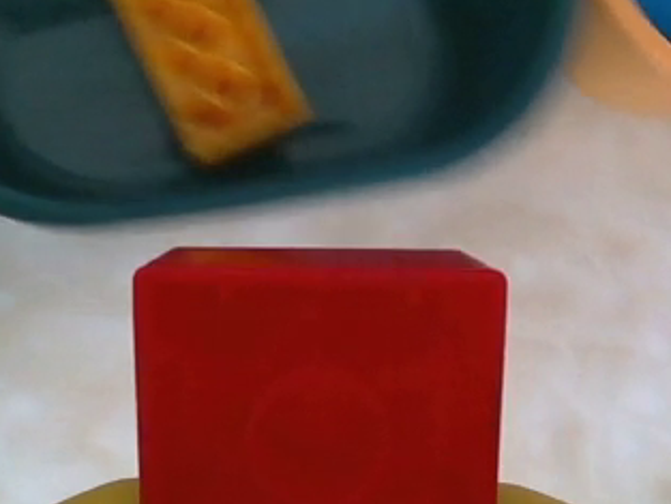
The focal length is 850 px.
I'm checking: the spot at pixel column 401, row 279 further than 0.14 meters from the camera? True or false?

false

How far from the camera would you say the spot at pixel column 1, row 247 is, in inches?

9.3 inches

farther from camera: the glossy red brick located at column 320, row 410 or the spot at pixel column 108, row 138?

the spot at pixel column 108, row 138

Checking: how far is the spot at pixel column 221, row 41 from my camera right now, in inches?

8.8 inches

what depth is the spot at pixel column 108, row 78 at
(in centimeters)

24.0 centimeters

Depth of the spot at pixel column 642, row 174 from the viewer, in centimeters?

26.9 centimeters

